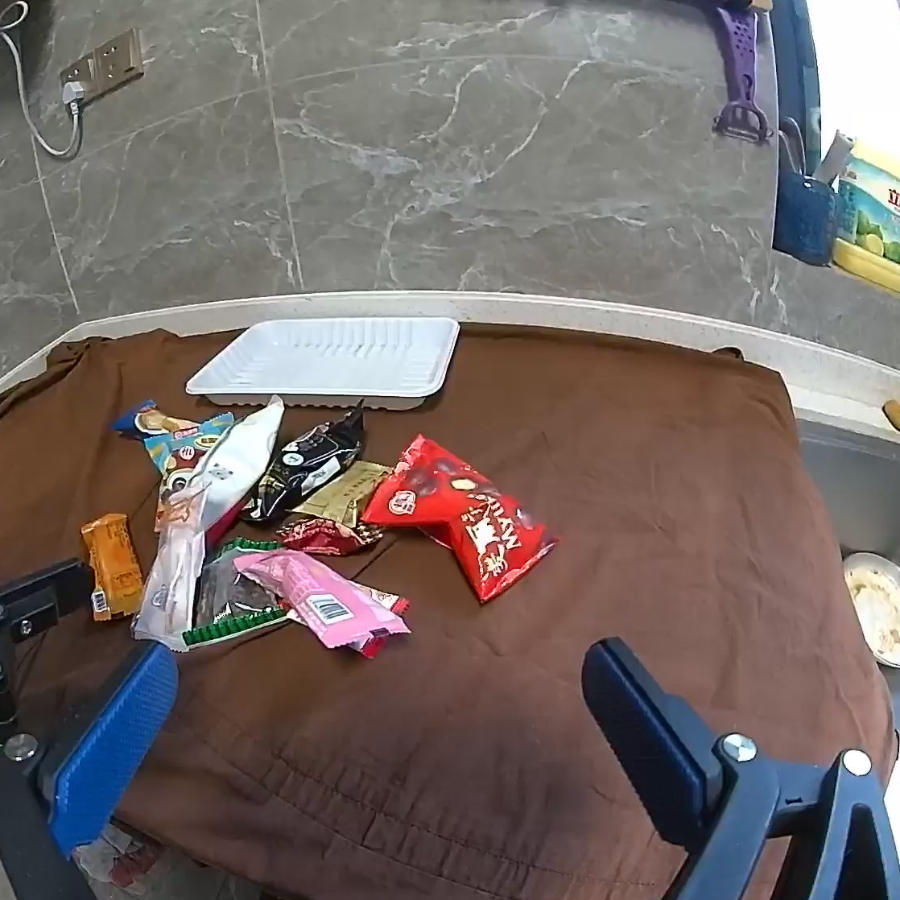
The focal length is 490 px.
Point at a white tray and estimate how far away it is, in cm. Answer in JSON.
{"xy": [328, 362], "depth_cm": 57.3}
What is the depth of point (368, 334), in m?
0.601
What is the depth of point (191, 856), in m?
0.174
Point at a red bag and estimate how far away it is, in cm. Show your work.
Pixel: (436, 493)
Opposite edges: (390, 475), (528, 569)
Apparent size = sqrt((528 - 390)**2 + (569 - 475)**2) = 167 px
True size ~ 10.9 cm
Distance = focal length * true size / apparent size = 490 * 10.9 / 167 = 32.0 cm
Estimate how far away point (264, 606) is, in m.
0.282
